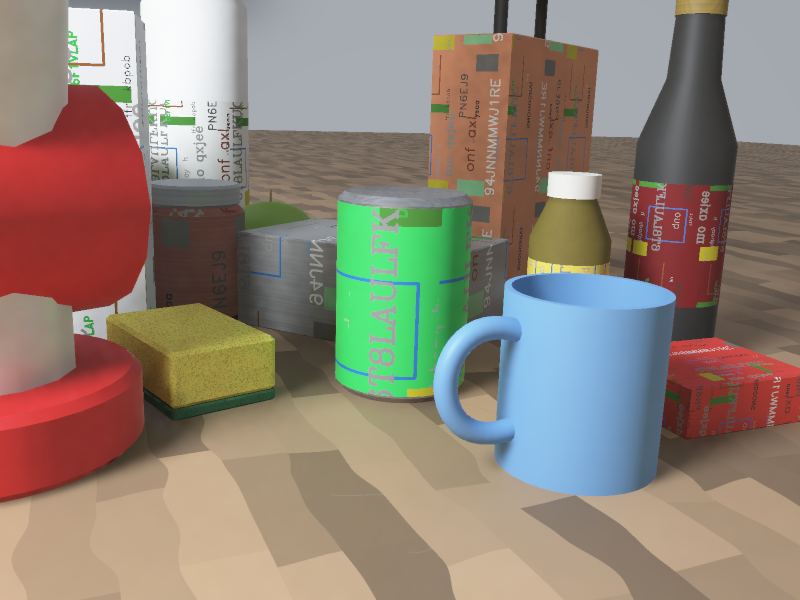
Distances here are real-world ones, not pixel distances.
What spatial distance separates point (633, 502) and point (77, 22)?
376 mm

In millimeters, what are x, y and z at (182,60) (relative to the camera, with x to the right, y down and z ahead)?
(-176, -194, 657)

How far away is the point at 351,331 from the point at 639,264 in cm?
19.6

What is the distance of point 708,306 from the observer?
0.505m

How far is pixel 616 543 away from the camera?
0.300 m

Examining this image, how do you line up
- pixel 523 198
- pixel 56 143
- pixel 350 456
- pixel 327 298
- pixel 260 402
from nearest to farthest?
1. pixel 56 143
2. pixel 350 456
3. pixel 260 402
4. pixel 327 298
5. pixel 523 198

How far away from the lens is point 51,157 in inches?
12.64

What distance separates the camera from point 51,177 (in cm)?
32.1

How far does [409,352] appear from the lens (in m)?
0.426

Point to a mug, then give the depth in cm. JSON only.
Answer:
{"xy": [570, 381], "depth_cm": 32.8}

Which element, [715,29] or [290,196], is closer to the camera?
[715,29]

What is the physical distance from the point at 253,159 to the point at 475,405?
1.987 m

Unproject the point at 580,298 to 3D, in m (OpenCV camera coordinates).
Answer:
(0.086, -0.001, 0.389)

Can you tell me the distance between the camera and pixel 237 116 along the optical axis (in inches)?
27.20

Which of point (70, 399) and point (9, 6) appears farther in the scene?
point (70, 399)

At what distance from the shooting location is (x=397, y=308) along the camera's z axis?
42.0 centimetres

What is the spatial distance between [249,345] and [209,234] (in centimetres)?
16.0

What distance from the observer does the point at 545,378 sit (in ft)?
1.091

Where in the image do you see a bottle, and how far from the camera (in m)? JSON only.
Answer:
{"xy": [686, 175], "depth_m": 0.484}
